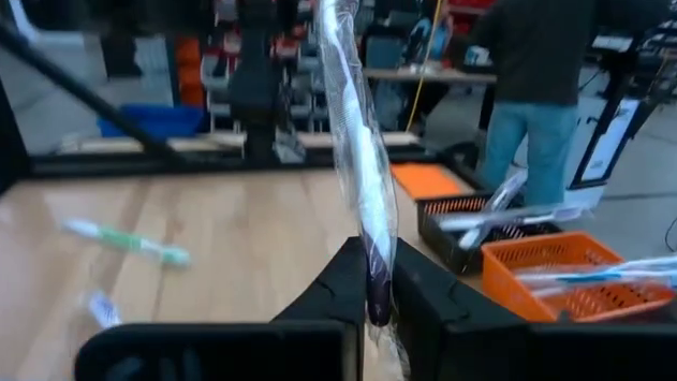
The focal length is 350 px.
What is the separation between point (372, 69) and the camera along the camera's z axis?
82.18 inches

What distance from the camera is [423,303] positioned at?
0.218 feet

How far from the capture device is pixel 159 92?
2339 millimetres

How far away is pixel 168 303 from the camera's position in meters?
0.340

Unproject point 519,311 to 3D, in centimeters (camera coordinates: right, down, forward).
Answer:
(17.4, 11.7, 33.0)

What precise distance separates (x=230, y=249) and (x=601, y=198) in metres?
2.890

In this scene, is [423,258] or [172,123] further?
[172,123]

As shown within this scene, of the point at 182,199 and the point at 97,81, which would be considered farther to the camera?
the point at 97,81

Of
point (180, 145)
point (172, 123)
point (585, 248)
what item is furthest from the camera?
point (172, 123)

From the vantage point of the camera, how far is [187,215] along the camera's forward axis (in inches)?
18.69

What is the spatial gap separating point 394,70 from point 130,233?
6.474ft

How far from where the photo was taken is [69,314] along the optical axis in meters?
0.317

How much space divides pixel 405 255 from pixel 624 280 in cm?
37.6

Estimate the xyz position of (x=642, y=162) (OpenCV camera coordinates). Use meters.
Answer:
(2.842, -0.261, 3.205)

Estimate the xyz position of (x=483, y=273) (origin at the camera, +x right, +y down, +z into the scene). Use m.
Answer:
(0.157, 0.090, 0.375)

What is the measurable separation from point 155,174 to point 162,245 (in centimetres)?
19.5

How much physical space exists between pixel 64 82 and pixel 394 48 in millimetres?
1886

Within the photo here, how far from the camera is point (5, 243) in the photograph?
39.2 cm

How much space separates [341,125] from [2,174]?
60.1 centimetres

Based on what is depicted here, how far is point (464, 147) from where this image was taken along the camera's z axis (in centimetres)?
70.9

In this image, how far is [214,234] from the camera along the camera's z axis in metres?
0.442

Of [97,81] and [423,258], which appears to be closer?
[423,258]

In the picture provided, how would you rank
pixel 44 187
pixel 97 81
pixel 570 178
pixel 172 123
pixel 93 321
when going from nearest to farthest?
pixel 93 321
pixel 44 187
pixel 172 123
pixel 570 178
pixel 97 81
